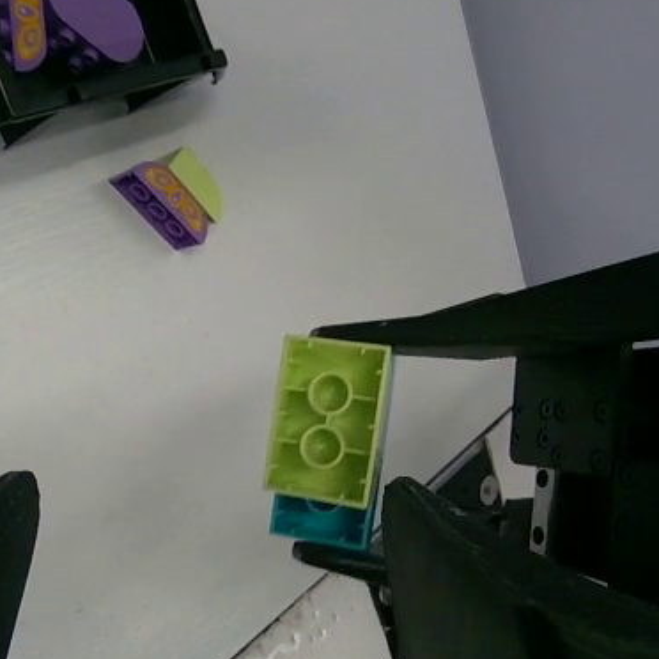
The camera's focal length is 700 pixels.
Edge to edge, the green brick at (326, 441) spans 32 mm.
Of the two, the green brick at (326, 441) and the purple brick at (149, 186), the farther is the purple brick.
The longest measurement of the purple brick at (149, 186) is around 61 mm.
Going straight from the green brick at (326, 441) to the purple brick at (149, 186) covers 262 mm.
